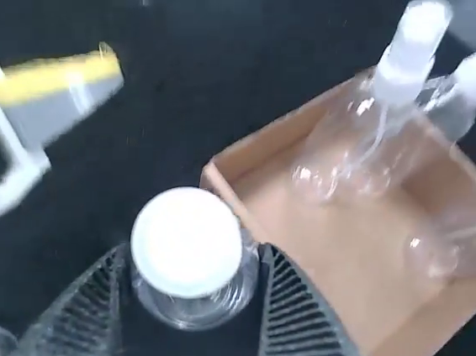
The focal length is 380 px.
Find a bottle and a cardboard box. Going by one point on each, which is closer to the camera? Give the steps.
Bottle: at (194, 258), depth ≈ 10.1 cm
Cardboard box: at (400, 314), depth ≈ 24.9 cm
Comparison: 10.1 < 24.9
Closer: bottle
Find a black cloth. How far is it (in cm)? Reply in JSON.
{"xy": [215, 67], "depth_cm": 31.0}
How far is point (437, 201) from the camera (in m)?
0.278
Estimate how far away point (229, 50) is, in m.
0.317
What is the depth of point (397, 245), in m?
0.266
